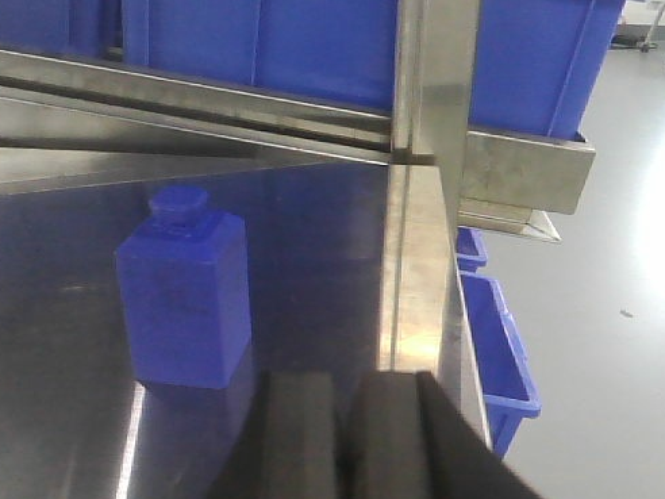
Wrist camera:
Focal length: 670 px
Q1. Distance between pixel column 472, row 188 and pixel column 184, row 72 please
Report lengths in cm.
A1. around 29.5 cm

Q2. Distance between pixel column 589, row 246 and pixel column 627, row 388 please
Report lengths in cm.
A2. around 66.9 cm

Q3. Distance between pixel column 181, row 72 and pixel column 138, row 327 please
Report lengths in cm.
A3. around 38.7 cm

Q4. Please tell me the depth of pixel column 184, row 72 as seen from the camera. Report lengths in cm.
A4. around 63.3 cm

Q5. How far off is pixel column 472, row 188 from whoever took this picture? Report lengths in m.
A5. around 0.634 m

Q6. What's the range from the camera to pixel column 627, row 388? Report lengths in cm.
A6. around 144.6 cm

